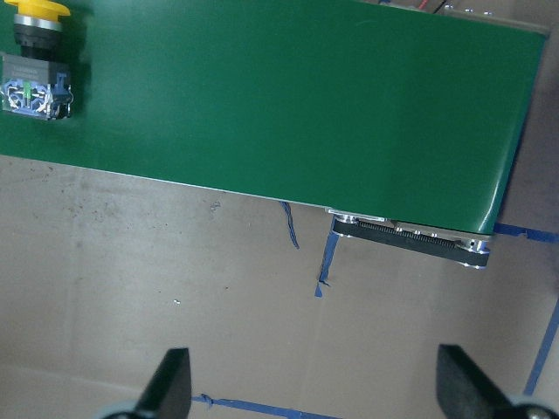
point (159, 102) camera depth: 30.5 centimetres
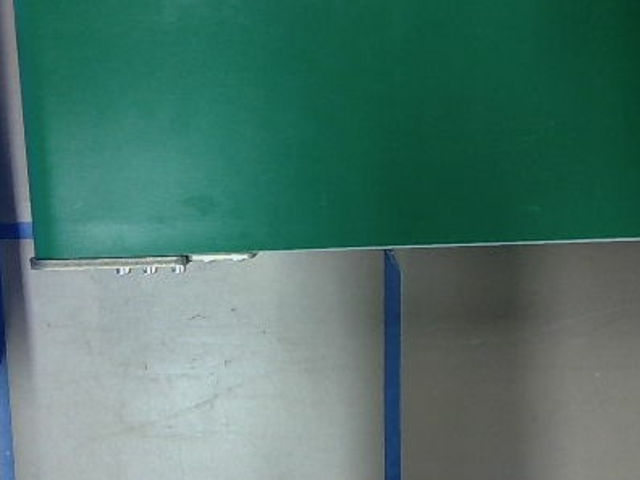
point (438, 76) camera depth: 37.0 centimetres
